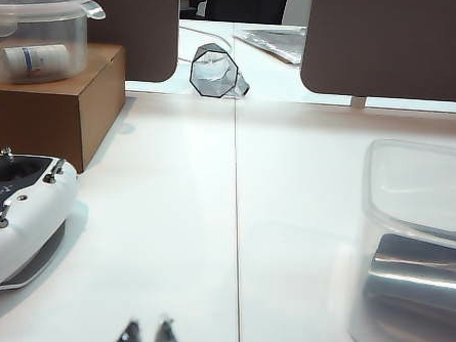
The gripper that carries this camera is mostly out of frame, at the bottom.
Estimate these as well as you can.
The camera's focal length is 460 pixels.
**Question:** Is the smaller container seen at [22, 35] sitting left or right of the fingertips? Format: JSON
**Answer:** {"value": "left"}

**Question:** Can you confirm the cardboard box seen at [63, 119] lies to the right of the end effector? Format: JSON
**Answer:** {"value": false}

**Question:** From the tips of the fingers, how far forward along the approach axis is the smaller container seen at [22, 35]? [inches] Format: JSON
**Answer:** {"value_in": 15.9}

**Question:** In the direction the gripper is pointing, how far off is the cardboard box seen at [63, 119]? [inches] Format: JSON
**Answer:** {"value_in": 14.5}

